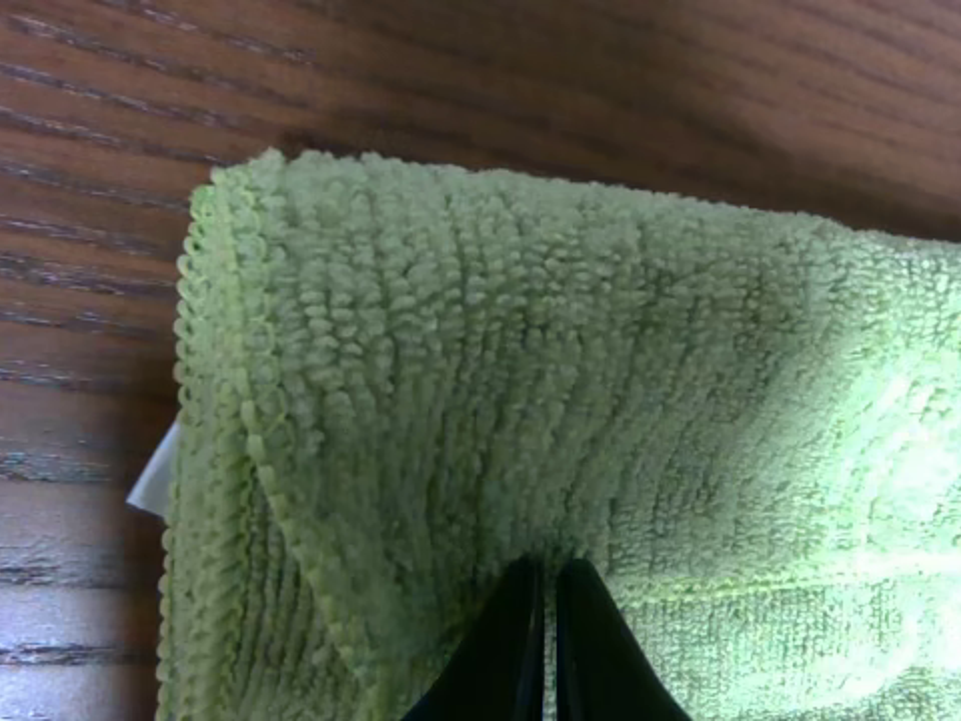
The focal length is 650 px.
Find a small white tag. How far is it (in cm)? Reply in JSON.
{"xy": [151, 491], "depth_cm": 8.0}
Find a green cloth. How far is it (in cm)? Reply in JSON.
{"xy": [831, 421], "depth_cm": 10.6}
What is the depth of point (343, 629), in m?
0.080
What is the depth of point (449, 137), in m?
0.092
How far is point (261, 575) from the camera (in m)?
0.078
